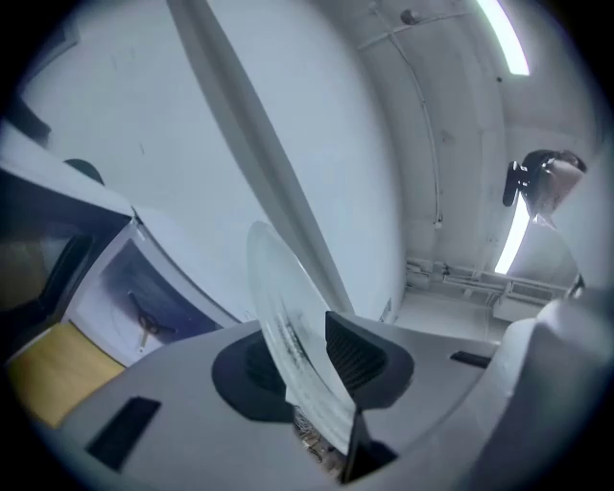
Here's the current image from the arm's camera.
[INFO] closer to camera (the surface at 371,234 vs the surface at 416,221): the surface at 371,234
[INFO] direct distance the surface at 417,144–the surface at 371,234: 130 centimeters
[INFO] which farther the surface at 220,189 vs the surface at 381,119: the surface at 381,119
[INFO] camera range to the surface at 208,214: 53 centimeters
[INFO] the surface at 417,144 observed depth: 125 centimeters
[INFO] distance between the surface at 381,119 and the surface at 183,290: 203 centimeters
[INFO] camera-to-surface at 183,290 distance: 17 centimeters
